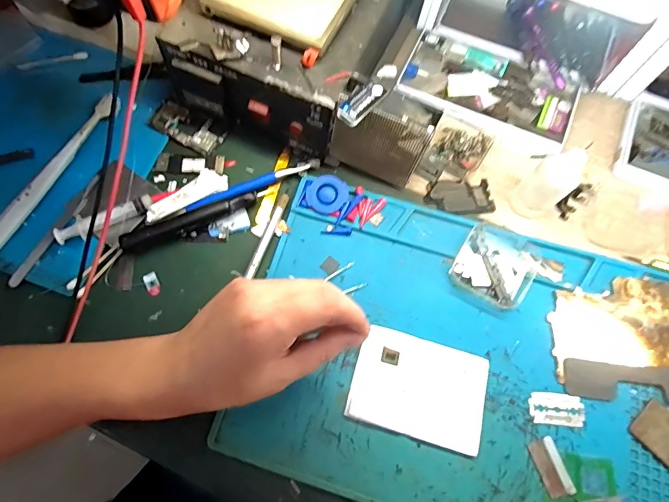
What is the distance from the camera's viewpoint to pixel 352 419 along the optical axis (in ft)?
1.060

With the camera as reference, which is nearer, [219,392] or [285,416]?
[219,392]

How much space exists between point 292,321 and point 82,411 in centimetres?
15.3

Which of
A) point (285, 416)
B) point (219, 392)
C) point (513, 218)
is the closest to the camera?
point (219, 392)

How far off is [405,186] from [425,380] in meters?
0.177

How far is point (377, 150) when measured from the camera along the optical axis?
1.220ft

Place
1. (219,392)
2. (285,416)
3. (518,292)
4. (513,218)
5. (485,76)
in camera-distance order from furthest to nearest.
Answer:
1. (485,76)
2. (513,218)
3. (518,292)
4. (285,416)
5. (219,392)

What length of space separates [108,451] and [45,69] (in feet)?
2.971

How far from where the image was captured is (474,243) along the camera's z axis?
375mm

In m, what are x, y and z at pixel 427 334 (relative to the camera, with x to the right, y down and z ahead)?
(0.077, 0.069, 0.352)

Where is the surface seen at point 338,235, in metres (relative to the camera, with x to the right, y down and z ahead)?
(0.002, -0.014, 0.379)

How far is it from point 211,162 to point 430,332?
10.02 inches

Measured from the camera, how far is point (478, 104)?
17.58 inches

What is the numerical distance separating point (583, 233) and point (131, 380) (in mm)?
401

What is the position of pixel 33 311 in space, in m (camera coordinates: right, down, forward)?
(-0.254, 0.051, 0.332)

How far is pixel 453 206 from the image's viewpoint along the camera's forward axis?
399mm

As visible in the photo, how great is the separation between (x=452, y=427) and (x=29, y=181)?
42.8 centimetres

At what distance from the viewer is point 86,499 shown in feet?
3.074

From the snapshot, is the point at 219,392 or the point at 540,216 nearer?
the point at 219,392

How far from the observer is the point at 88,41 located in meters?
0.434

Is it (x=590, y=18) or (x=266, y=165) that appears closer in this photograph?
(x=266, y=165)

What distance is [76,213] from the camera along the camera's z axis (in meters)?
0.360

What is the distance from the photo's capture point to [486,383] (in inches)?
13.32
